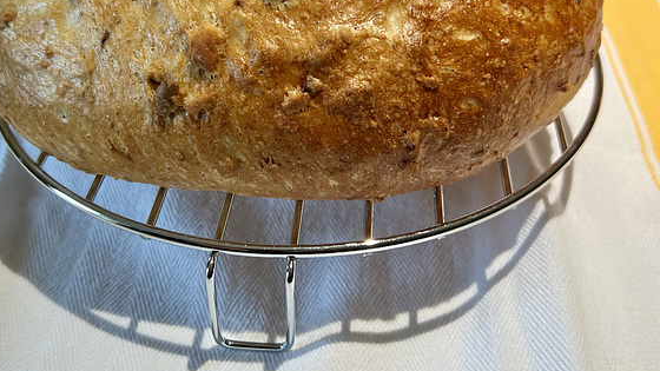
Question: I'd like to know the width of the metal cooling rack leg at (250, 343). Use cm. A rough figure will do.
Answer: 3 cm

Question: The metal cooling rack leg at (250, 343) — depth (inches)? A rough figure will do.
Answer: 15 in

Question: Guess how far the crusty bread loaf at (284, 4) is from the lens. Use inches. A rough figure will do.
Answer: 14 in

